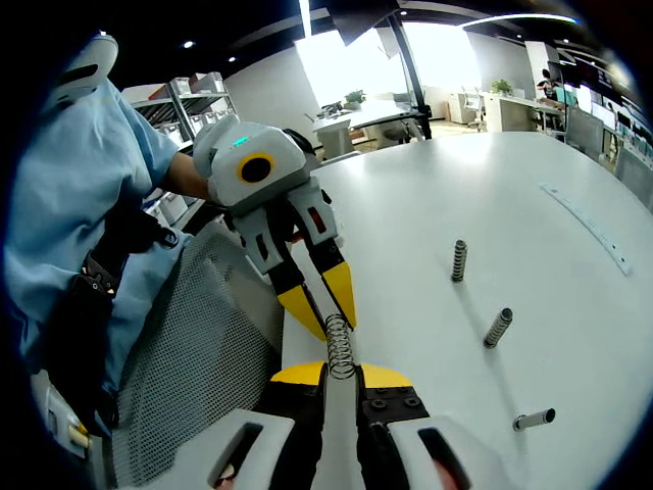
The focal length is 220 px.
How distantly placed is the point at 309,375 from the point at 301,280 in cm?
8.5

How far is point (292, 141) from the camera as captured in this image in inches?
5.71

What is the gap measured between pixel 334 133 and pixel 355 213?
2.13 metres

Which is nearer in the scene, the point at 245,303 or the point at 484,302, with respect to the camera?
the point at 484,302

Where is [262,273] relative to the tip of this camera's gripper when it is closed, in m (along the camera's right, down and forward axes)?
(-0.062, -0.052, 0.038)

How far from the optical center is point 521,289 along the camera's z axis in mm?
195

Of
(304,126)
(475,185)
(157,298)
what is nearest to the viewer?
(157,298)

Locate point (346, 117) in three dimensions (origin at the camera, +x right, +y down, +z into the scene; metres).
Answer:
(0.109, -1.575, 2.014)

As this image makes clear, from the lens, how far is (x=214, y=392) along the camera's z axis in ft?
0.61

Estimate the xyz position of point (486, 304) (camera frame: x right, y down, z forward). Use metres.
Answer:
(0.175, 0.052, 0.205)

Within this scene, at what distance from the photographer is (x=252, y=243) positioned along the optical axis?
0.17m

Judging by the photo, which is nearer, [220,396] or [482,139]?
[220,396]

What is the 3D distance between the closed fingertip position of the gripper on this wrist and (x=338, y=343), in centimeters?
1.2

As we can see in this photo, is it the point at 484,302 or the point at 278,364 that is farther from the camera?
the point at 278,364

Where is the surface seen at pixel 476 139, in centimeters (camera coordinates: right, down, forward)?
(50.7, -43.8, 56.8)

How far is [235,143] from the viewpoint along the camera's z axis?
12.3cm

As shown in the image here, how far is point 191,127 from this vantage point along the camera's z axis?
1.68m

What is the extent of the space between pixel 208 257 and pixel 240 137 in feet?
0.67

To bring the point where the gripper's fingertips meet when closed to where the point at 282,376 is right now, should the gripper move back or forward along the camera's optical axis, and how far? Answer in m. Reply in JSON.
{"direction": "back", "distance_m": 0.041}

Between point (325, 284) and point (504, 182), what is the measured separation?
0.47 m

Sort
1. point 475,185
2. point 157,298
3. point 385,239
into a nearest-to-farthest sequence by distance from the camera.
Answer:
point 157,298
point 385,239
point 475,185

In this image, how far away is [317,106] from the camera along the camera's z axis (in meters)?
3.42

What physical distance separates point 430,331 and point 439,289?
5.8cm

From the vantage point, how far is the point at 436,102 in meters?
3.16

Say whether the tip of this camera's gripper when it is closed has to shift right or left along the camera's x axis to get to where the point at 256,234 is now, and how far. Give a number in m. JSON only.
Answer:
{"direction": "left", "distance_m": 0.071}

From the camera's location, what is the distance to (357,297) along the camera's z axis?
0.28m

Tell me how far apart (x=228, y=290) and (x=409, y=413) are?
29.5 cm
